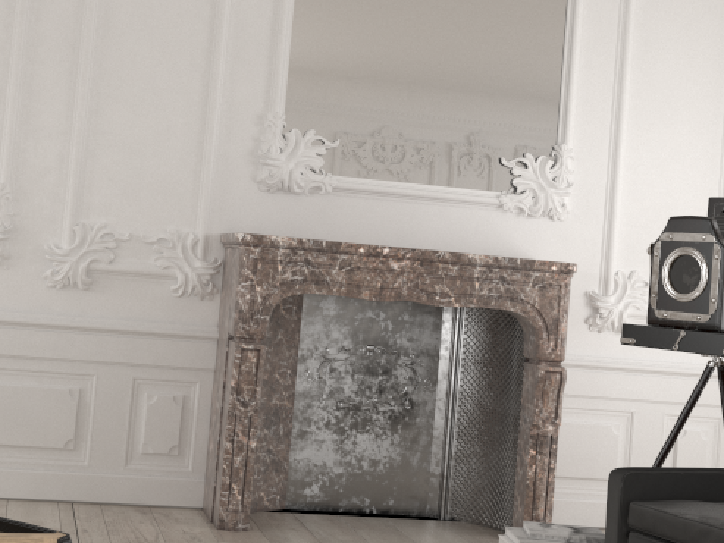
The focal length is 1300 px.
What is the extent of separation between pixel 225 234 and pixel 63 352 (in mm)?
883

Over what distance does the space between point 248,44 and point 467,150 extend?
3.78 ft

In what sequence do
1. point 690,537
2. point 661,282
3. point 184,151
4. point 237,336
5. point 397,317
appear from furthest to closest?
point 397,317, point 184,151, point 237,336, point 661,282, point 690,537

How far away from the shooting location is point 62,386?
5709 mm

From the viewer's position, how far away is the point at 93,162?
5.73 m

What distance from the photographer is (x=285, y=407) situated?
19.8ft

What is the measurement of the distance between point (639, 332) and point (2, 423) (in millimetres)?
2748

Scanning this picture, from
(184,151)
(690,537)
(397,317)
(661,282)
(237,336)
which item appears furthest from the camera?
(397,317)

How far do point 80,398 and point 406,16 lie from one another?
2.31 m

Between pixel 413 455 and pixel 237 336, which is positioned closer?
pixel 237 336

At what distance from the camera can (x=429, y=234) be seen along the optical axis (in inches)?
241

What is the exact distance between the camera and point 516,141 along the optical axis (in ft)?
20.4

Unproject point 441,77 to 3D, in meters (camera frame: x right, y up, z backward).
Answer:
(0.37, 0.92, -6.13)

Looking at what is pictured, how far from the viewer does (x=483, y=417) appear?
20.1ft

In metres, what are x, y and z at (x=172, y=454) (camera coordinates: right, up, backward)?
(-0.85, -0.82, -5.82)

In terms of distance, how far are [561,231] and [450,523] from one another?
148 cm

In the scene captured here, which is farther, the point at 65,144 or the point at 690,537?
the point at 65,144

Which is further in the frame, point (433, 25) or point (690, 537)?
point (433, 25)

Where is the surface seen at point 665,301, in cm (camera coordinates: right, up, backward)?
(107, -10, -467)

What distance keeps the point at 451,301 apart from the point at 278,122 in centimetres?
114

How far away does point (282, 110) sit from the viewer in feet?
19.5

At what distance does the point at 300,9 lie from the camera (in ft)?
19.5

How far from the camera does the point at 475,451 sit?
20.2 feet
